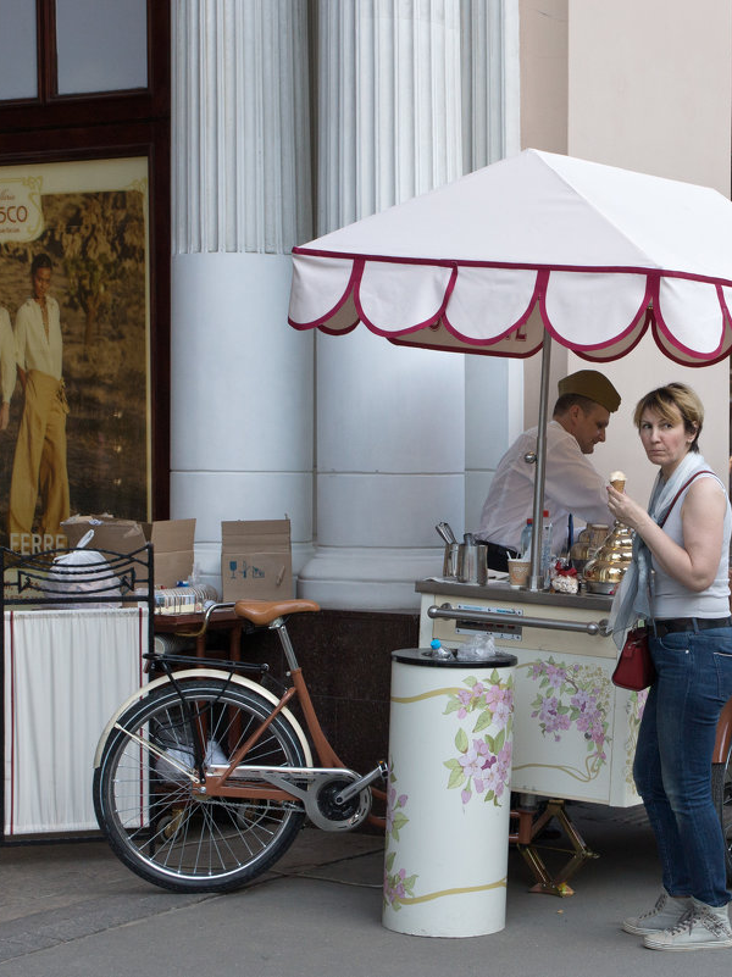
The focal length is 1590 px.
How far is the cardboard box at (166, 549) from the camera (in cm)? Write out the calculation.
Endpoints: (168, 519), (168, 587)
Real size ~ 29.3 cm
Size in pixels = 587 - 519 = 68 px
Distance = focal length * real size / size in pixels = 1590 * 29.3 / 68 = 685.1 cm
